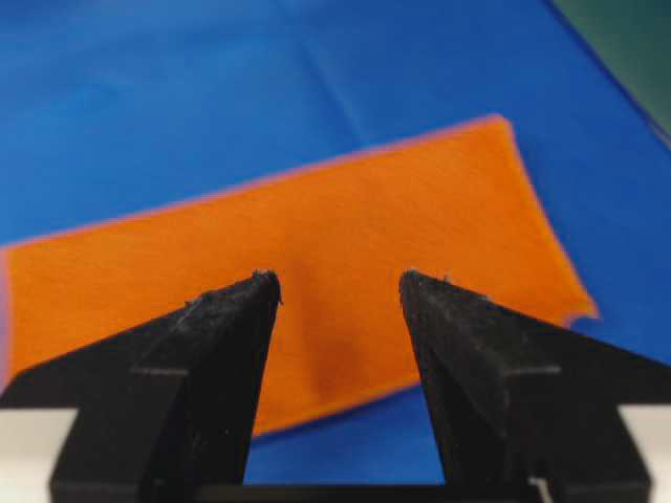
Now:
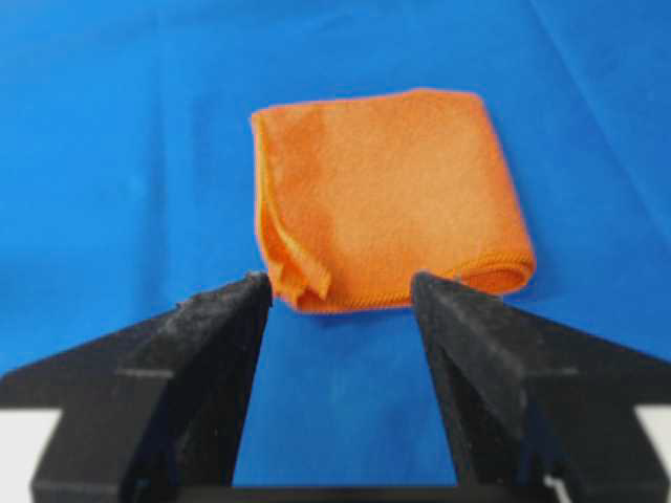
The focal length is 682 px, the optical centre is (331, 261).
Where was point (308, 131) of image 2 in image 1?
[69, 265]
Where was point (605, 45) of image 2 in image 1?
[377, 97]
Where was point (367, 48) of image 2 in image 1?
[128, 140]
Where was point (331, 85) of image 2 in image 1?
[93, 193]
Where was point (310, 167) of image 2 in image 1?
[76, 310]
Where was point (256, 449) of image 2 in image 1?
out of view
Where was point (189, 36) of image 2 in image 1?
out of view
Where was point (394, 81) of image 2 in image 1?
[162, 177]
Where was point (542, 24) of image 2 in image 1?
[311, 81]
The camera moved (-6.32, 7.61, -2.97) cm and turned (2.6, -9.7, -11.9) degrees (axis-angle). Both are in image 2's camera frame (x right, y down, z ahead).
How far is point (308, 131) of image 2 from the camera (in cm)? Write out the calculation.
In image 1: (69, 265)
Lens distortion: small
Without the rotation = (69, 265) rotated by (-2.6, 9.7, 11.9) degrees = (195, 255)
Shift in y = 255 − 131 = 124 px
Pixels from centre = 255 − 261 = -6 px
Depth = (focal length × move down − pixels from centre × move ahead) ÷ shift = (682 × 7.61 − (-6) × (-2.97)) ÷ 124 = (5190.02 − 17.82) ÷ 124 = 5172.2 ÷ 124 = 41.7 cm
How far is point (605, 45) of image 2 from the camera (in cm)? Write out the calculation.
In image 1: (377, 97)
Lens distortion: small
Without the rotation = (377, 97) rotated by (-2.6, 9.7, 11.9) degrees = (524, 150)
Shift in y = 150 − 45 = 105 px
Pixels from centre = 150 − 261 = -111 px
Depth = (focal length × move down − pixels from centre × move ahead) ÷ shift = (682 × 7.61 − (-111) × (-2.97)) ÷ 105 = (5190.02 − 329.67) ÷ 105 = 4860.35 ÷ 105 = 46.3 cm
